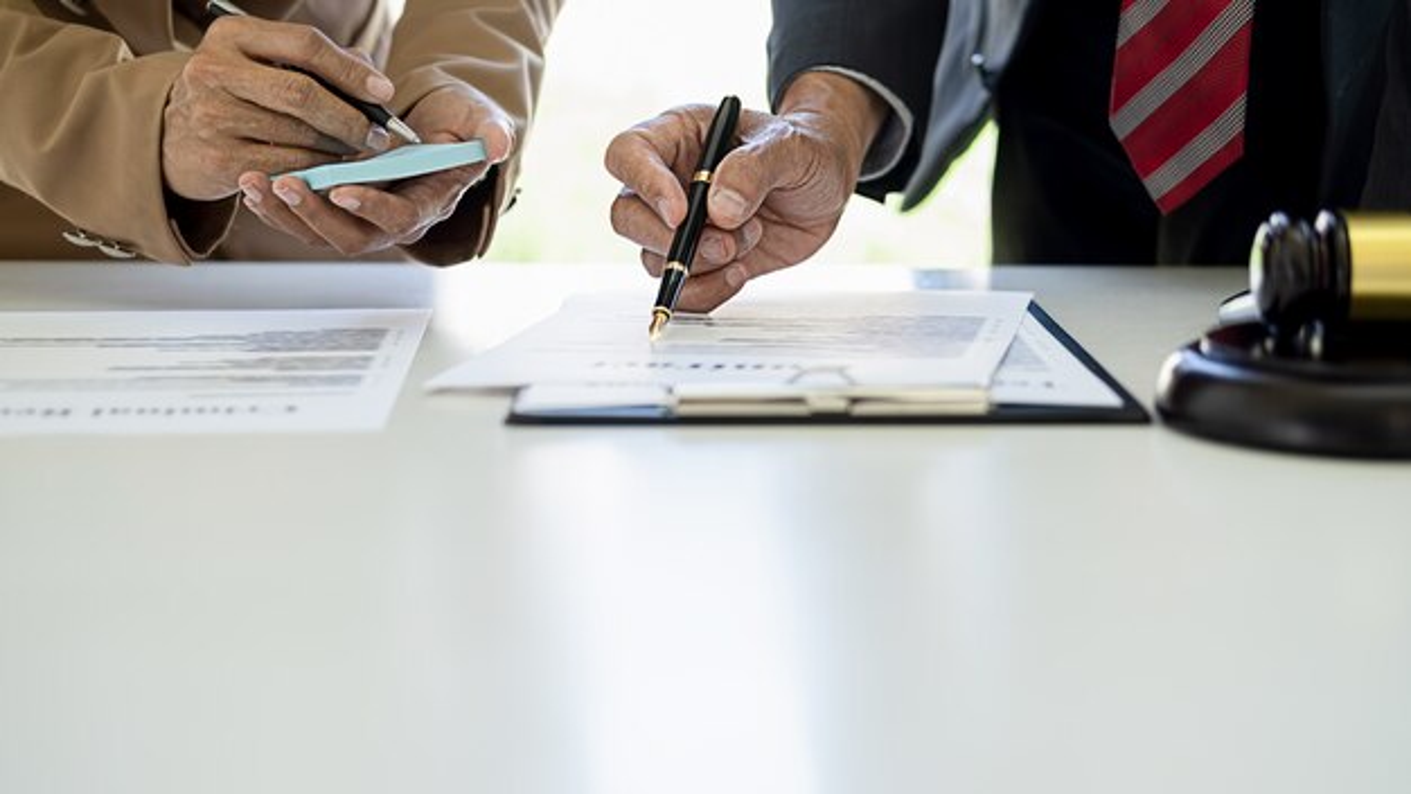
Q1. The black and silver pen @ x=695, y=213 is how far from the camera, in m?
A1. 1.151

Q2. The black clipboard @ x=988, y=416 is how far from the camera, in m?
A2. 0.977

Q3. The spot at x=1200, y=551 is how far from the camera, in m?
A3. 0.848

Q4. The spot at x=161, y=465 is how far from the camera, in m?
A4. 0.940

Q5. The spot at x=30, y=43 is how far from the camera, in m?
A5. 1.289

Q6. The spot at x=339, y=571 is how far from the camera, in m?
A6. 0.841

